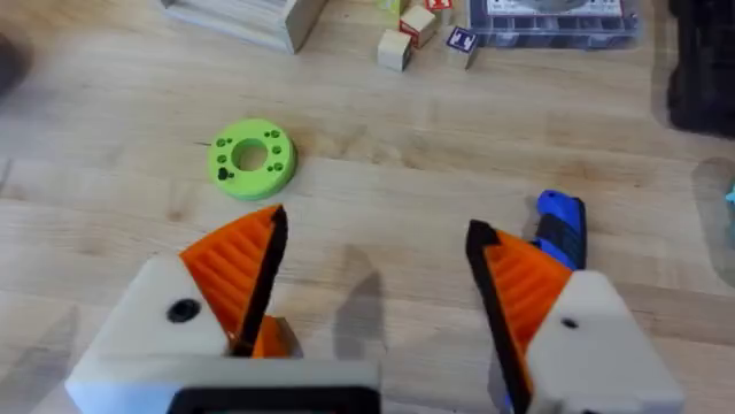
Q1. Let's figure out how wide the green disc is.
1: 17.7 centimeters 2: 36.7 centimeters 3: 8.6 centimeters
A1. 3

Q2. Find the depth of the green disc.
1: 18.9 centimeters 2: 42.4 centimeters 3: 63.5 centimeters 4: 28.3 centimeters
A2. 2

